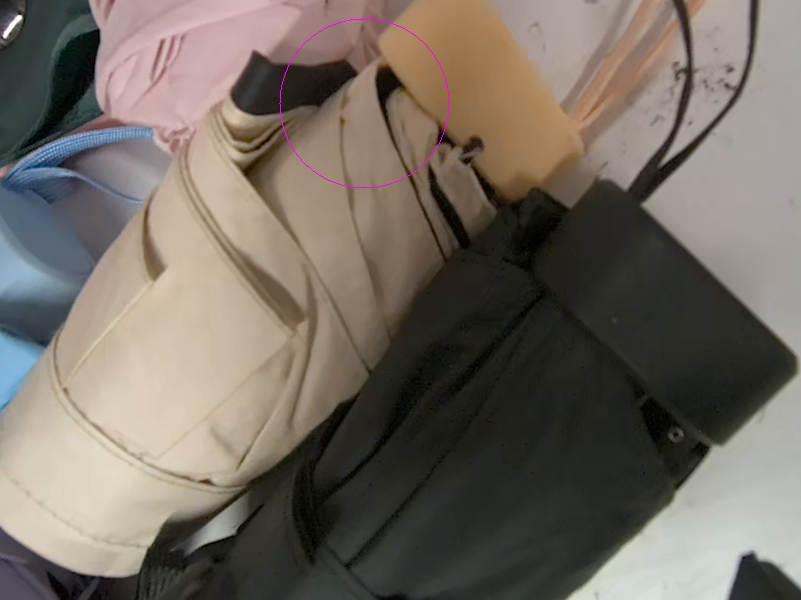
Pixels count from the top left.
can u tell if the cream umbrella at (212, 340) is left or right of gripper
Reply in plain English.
To reach the cream umbrella at (212, 340), the hand has to go left.
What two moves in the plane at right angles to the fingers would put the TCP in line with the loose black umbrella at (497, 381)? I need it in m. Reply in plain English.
Pointing the fingers straight at the loose black umbrella at (497, 381) calls for a shift of 0.003 m to the right and 0.019 m up.
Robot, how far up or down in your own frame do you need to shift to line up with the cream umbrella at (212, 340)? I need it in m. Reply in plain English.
The vertical component of the cream umbrella at (212, 340)'s offset from the gripper axis, in the wrist image, is 0.020 m up.
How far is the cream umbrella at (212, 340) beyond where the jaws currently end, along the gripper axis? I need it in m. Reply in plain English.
For the fingertips to be even with the cream umbrella at (212, 340), the arm must advance 0.041 m.
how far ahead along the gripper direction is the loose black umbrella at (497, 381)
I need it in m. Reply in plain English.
To be level with the loose black umbrella at (497, 381), the gripper must still advance 0.029 m.
